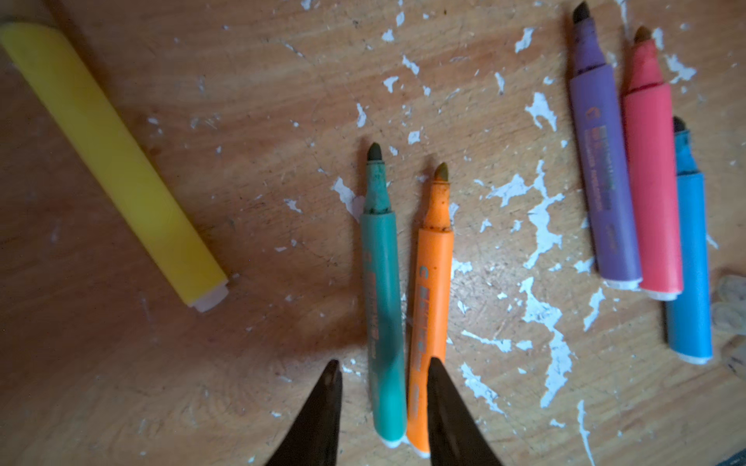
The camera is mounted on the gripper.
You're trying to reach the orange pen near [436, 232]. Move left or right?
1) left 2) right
2
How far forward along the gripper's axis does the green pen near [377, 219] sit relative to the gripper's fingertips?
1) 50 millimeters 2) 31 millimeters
2
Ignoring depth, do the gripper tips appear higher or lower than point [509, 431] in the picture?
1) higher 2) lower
1
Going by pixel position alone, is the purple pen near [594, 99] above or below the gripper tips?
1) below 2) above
2
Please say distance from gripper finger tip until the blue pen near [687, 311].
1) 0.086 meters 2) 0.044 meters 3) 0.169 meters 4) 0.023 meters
3
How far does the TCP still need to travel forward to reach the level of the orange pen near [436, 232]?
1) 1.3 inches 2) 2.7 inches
1
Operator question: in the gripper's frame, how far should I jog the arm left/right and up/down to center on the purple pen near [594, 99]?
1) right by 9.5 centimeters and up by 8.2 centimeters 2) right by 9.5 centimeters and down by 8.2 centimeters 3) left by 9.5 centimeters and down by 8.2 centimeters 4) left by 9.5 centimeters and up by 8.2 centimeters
1
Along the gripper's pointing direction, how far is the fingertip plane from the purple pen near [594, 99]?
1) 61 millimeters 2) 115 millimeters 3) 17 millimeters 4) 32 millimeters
1
